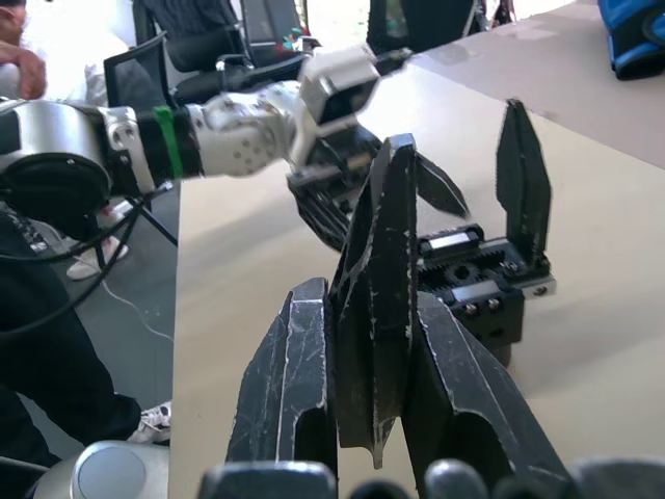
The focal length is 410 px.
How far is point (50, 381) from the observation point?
32.08 inches

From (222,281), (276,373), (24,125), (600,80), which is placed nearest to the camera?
(276,373)

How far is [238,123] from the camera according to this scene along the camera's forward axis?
1.052 feet

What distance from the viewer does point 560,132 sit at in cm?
39.2

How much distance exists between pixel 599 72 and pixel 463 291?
18.24 inches

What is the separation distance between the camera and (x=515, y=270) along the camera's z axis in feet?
0.573

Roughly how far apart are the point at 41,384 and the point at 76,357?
0.253ft

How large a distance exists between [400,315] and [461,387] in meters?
0.015

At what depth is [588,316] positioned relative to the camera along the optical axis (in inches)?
8.87

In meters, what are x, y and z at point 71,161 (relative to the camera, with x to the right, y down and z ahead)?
(-0.177, -0.057, 0.269)

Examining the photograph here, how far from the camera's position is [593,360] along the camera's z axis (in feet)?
0.672

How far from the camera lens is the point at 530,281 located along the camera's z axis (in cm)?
17.5

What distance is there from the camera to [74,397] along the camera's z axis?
860 millimetres

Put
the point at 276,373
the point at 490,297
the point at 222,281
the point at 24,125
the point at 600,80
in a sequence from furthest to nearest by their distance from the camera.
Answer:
the point at 600,80
the point at 222,281
the point at 24,125
the point at 490,297
the point at 276,373

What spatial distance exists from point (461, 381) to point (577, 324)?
0.655ft

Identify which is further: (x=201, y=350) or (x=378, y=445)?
(x=201, y=350)

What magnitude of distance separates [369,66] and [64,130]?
211 millimetres

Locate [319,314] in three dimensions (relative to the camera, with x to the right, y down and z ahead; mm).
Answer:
(-3, 12, 73)

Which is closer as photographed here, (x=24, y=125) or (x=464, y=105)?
(x=24, y=125)

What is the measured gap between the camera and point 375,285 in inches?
2.68

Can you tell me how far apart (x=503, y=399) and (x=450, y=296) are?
11.4 centimetres

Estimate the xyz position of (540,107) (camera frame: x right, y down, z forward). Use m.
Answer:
(0.229, -0.153, 0.445)
